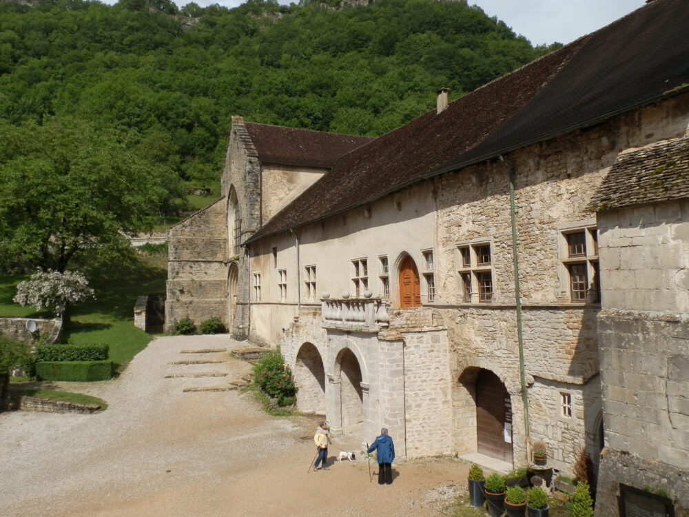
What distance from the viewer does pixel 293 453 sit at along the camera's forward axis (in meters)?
13.7

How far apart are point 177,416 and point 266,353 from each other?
21.0 feet

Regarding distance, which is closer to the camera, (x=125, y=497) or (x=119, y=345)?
(x=125, y=497)

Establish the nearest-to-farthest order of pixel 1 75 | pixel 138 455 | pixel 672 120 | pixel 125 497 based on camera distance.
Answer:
pixel 672 120, pixel 125 497, pixel 138 455, pixel 1 75

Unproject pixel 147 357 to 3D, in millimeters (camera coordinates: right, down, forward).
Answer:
(-9350, 4700, 24812)

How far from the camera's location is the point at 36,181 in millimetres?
26234

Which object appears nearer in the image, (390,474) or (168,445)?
(390,474)

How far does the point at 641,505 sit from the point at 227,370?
1796cm

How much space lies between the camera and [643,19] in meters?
12.4

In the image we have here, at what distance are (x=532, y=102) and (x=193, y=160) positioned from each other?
65.0m

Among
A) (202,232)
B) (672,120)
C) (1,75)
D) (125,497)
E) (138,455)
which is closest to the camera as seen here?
(672,120)

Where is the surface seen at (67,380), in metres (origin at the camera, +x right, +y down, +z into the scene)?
(-11.11, 4.87, 20.92)

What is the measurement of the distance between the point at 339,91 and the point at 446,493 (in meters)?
64.1

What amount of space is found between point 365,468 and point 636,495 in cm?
642

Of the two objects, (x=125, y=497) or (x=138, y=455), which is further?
(x=138, y=455)

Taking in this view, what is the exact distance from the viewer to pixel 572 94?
11.6 meters

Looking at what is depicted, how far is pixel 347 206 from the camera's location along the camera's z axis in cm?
1738

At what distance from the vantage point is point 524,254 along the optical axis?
11.3 meters

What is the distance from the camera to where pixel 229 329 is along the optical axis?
34.3 meters

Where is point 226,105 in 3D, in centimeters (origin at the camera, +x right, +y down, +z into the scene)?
(-1679, -2169, 7419)

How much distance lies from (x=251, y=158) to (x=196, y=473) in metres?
19.6

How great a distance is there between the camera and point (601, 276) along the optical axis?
8.27 meters

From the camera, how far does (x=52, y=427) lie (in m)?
16.1
